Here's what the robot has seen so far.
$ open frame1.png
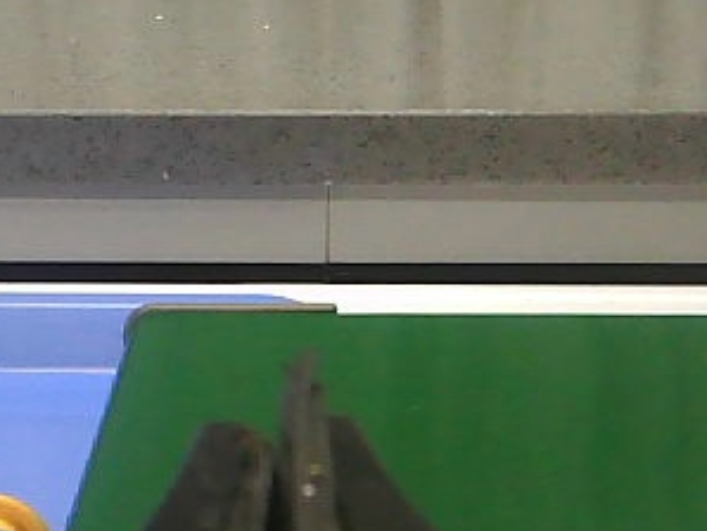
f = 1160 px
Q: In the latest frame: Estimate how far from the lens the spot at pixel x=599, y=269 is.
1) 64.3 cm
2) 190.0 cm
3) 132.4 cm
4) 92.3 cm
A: 1) 64.3 cm
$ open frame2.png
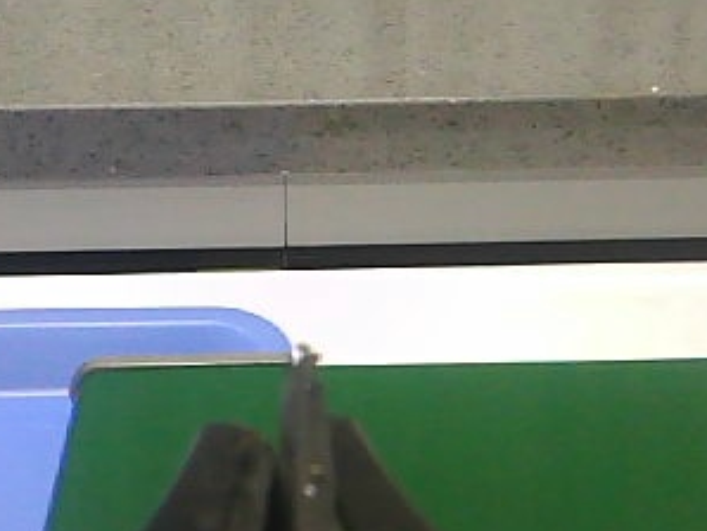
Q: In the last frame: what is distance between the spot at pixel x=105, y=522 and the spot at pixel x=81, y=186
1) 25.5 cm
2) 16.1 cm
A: 1) 25.5 cm
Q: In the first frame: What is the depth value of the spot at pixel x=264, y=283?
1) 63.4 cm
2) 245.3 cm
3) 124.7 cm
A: 1) 63.4 cm
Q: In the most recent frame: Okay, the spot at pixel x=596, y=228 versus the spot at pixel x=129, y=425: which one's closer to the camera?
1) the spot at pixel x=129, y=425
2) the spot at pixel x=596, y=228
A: 1) the spot at pixel x=129, y=425
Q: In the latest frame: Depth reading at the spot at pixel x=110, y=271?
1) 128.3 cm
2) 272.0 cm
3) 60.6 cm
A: 3) 60.6 cm
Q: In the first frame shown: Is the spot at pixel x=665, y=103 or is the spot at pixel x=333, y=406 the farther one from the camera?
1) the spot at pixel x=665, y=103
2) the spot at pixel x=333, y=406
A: 1) the spot at pixel x=665, y=103
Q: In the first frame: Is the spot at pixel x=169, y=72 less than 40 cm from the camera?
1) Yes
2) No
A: 2) No
